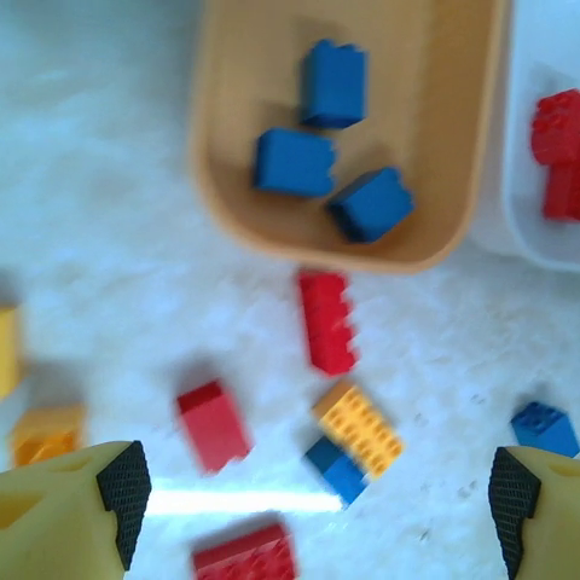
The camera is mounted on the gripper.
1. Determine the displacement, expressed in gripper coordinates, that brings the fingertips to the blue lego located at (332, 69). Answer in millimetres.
7 mm to the right, 69 mm up, 228 mm forward
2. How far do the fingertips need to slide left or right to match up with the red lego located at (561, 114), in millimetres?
175 mm to the right
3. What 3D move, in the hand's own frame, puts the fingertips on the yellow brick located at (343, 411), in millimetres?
16 mm to the right, 132 mm down, 175 mm forward
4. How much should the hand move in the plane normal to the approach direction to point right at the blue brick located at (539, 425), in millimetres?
169 mm to the right, 178 mm down
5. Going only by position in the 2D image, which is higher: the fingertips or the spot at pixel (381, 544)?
the fingertips
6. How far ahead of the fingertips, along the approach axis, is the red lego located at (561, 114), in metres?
0.297 m
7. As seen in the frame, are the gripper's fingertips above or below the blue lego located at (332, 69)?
below
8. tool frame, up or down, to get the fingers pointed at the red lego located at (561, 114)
up
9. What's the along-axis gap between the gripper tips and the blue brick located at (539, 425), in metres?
0.214 m
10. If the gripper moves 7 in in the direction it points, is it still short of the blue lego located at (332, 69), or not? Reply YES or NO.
YES
